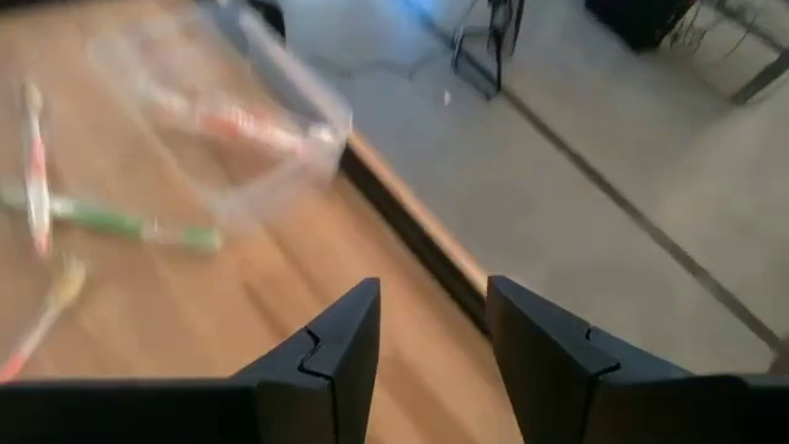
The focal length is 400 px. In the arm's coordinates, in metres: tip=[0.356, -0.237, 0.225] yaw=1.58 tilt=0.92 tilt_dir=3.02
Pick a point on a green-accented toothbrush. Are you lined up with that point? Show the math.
Green-accented toothbrush: pixel (89, 215)
Going straight down, the gripper lands at: (366, 402)
Error right in the image: about -0.235 m
Error up in the image: about 0.132 m
Image right, in the arm's axes = (cos(yaw), sin(yaw)) = (cos(1.58), sin(1.58)) = (-0.009, 1.000)
Image up, in the arm's axes = (-sin(yaw), cos(yaw)) = (-1.000, -0.009)
Move = error right * image right + error up * image up = -0.235 * (-0.009, 1.000) + 0.132 * (-1.000, -0.009) = (-0.130, -0.236) m
New position = tip + move = (0.356, -0.237) + (-0.130, -0.236) = (0.226, -0.473) m
Length of the move = sqrt((-0.130)^2 + (-0.236)^2) = 0.269 m
Lined up (within 0.02 m)? 0.269 >= 0.02, so no
